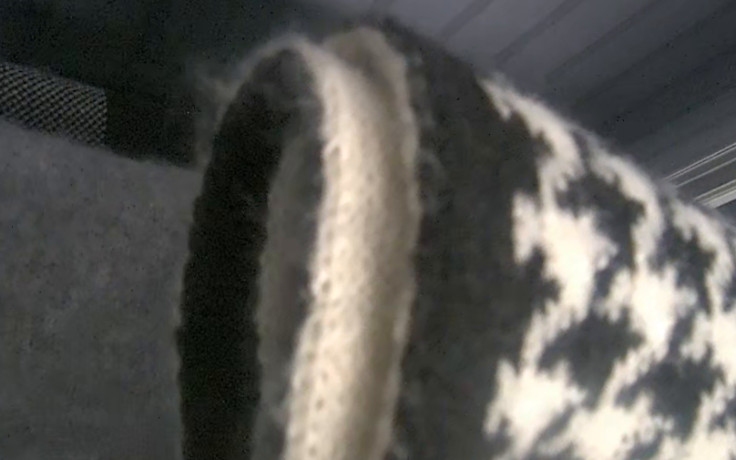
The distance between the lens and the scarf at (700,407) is 11 centimeters.
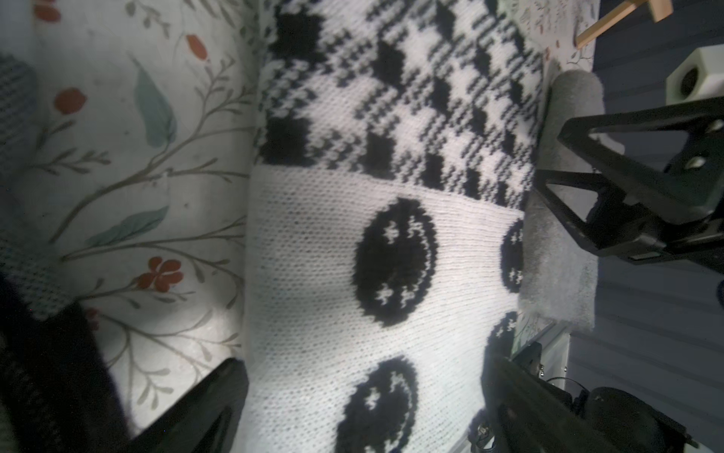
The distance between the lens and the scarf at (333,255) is 11 centimeters.
